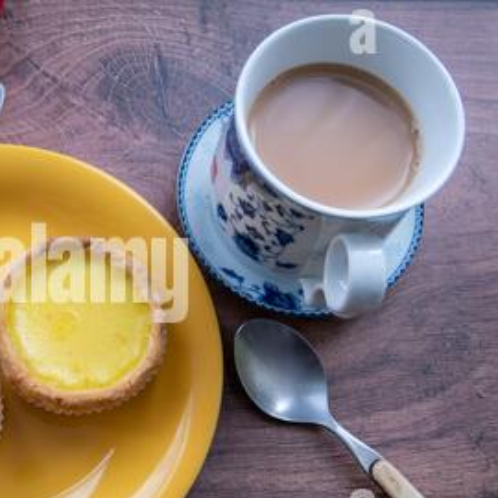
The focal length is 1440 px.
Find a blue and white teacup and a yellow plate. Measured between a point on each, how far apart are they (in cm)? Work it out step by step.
Blue and white teacup: at (307, 222), depth ~ 55.2 cm
Yellow plate: at (35, 445), depth ~ 60.3 cm
Difference across the image ~ 13.9 cm
Depth difference = 60.3 - 55.2 = 5.1 cm
Distance = sqrt(difference across the image**2 + depth difference**2) = sqrt(13.9**2 + 5.1**2) = 14.8 cm
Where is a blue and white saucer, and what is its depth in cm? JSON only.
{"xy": [235, 259], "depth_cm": 60.9}
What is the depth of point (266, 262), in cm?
59.5
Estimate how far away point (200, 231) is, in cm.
61.3
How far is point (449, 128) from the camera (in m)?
0.558
